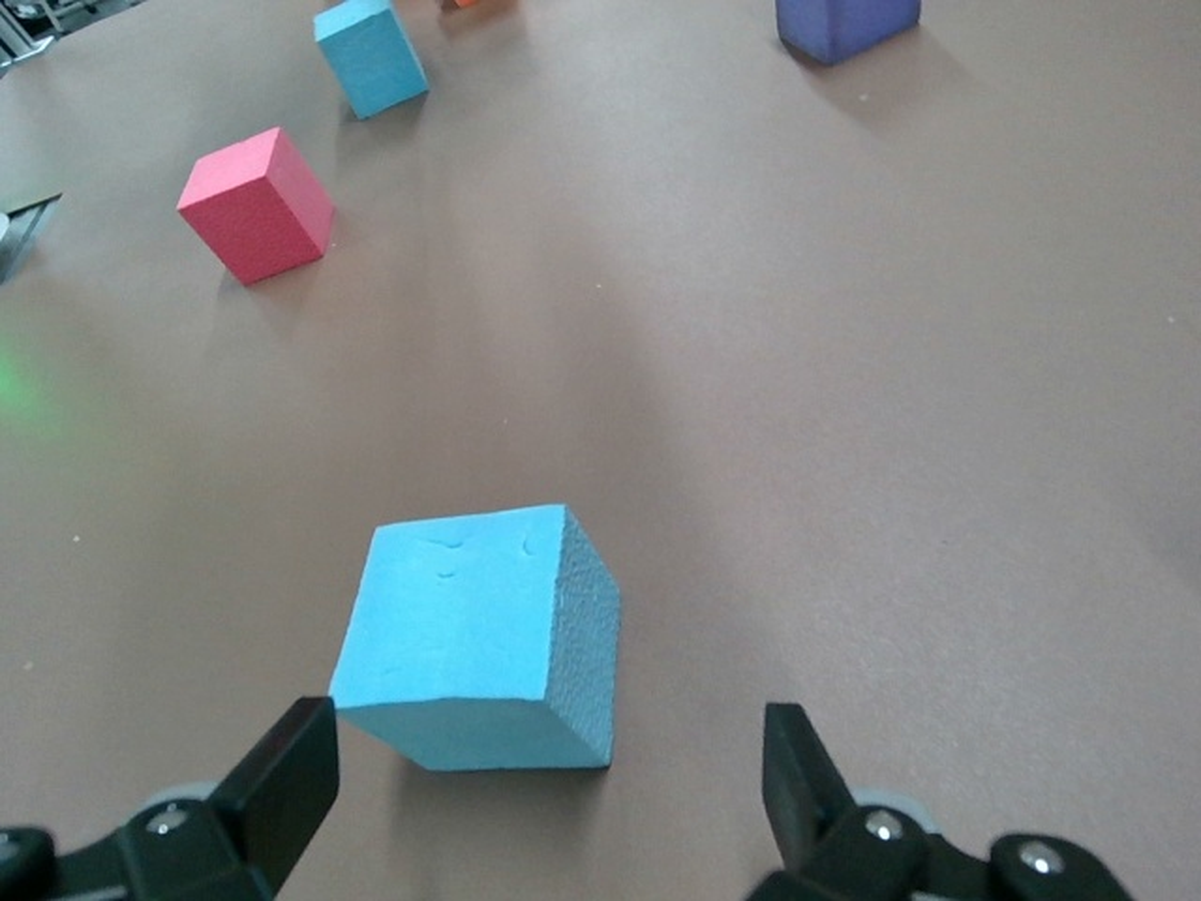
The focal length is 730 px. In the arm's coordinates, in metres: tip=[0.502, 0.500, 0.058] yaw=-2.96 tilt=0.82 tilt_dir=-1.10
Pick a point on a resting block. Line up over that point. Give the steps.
Resting block: pixel (477, 665)
Spot straight below the gripper: (633, 786)
Offset right in the picture ≈ -0.025 m
Offset up in the picture ≈ 0.019 m
Picture right, in the arm's axes = (cos(yaw), sin(yaw)) = (cos(-2.96), sin(-2.96)) = (-0.984, -0.181)
Picture up, in the arm's axes = (-sin(yaw), cos(yaw)) = (0.181, -0.984)
Move = offset right · picture right + offset up · picture up = -0.025 · (-0.984, -0.181) + 0.019 · (0.181, -0.984) = (0.028, -0.014) m
Goal = tip + move = (0.502, 0.500) + (0.028, -0.014) = (0.530, 0.486) m
Length of the move = √(0.028² + (-0.014)²) = 0.031 m
Already lined up (within 0.02 m)? 0.031 ≥ 0.02, so no
